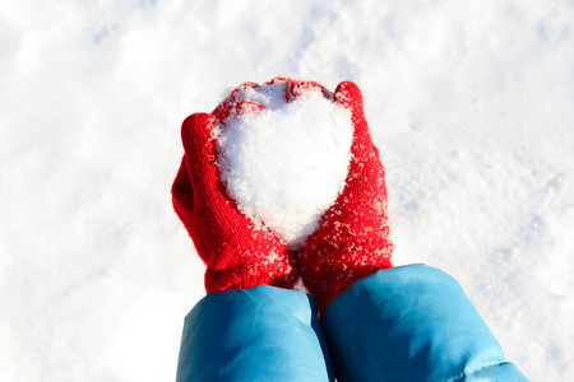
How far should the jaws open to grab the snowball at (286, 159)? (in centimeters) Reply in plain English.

Measured across, the snowball at (286, 159) comes to 9.4 cm.

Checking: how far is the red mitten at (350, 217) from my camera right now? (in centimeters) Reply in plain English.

In camera coordinates, the red mitten at (350, 217) has a depth of 54.1 cm.

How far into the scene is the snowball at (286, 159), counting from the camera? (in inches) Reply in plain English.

Seen from the camera, the snowball at (286, 159) lies at a depth of 21.0 in.

